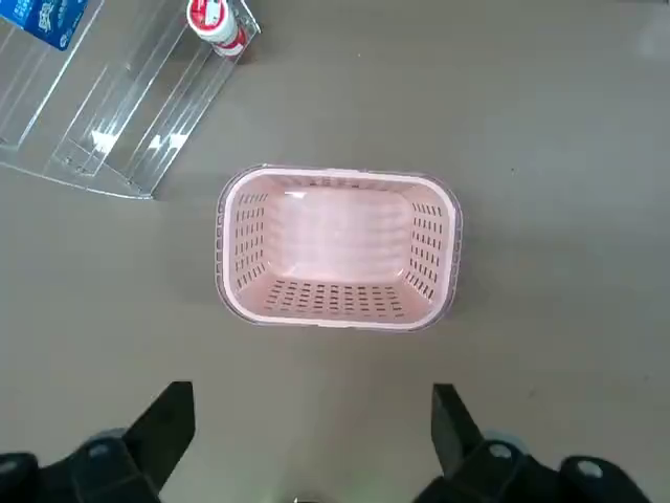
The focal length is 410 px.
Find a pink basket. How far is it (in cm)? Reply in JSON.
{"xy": [340, 248], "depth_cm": 67.1}
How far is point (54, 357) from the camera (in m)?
0.706
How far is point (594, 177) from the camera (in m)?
0.658
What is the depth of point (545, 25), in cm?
61.9
